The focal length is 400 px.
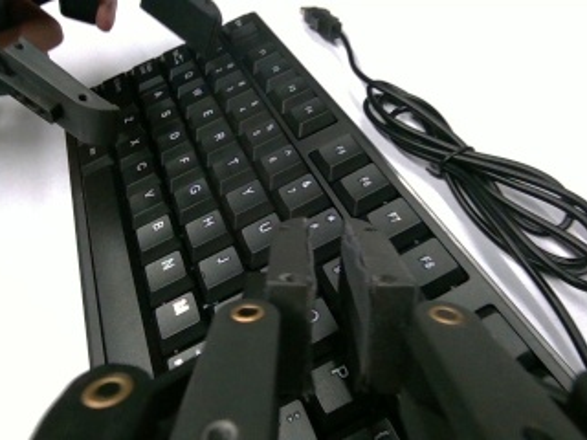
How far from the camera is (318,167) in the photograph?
0.531 ft

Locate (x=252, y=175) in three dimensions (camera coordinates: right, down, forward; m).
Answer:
(-0.017, -0.018, 0.162)

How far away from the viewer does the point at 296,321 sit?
0.235 ft

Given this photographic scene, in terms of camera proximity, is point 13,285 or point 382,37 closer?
point 13,285

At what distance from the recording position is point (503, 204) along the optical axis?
14.8 cm

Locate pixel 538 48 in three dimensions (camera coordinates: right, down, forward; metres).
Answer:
(0.125, -0.088, 0.205)

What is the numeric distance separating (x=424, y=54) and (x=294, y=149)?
0.356 feet

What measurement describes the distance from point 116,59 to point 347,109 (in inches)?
6.82

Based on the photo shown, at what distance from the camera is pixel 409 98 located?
0.193m

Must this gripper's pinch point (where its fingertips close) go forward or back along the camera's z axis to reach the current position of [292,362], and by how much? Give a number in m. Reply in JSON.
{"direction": "back", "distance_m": 0.039}

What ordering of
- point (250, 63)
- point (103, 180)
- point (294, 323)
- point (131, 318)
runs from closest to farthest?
point (294, 323)
point (131, 318)
point (103, 180)
point (250, 63)

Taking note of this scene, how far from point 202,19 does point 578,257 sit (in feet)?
0.637

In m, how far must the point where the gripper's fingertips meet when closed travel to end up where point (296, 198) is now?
0.040

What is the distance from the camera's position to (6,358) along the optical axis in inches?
6.16

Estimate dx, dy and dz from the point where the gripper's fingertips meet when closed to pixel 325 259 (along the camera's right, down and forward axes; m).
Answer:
(0.004, 0.006, 0.015)

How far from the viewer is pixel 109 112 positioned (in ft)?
0.532

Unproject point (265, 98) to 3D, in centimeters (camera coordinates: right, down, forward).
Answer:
(-1.4, -5.9, 19.1)

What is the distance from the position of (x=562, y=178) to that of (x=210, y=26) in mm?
176

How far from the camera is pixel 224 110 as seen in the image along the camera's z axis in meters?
0.196

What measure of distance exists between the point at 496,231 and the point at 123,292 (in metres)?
0.137

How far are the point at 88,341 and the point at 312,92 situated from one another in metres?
0.138

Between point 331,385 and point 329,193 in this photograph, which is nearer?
point 331,385

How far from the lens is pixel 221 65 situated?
0.695ft

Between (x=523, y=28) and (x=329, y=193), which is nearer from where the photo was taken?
(x=329, y=193)

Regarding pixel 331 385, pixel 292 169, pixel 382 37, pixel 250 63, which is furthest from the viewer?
pixel 382 37

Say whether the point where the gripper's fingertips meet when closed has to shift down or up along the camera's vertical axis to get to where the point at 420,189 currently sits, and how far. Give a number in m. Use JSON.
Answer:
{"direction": "up", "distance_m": 0.019}

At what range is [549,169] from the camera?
162 millimetres
